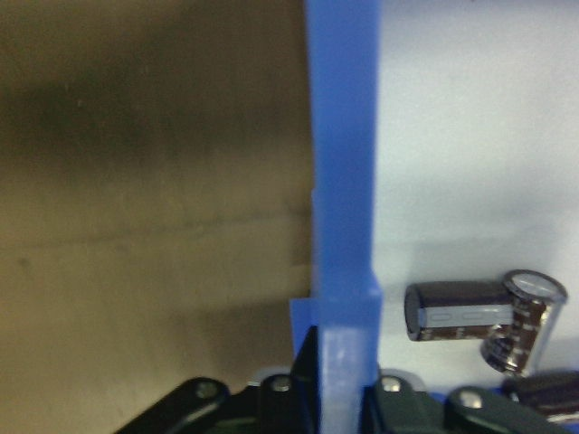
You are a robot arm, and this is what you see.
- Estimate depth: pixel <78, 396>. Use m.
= 0.267
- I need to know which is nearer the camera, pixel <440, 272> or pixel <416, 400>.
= pixel <416, 400>
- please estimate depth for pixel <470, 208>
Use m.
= 0.205
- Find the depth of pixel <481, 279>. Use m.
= 0.217
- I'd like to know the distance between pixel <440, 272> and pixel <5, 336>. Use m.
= 0.252
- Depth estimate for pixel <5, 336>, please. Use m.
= 0.248
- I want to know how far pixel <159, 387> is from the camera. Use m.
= 0.272
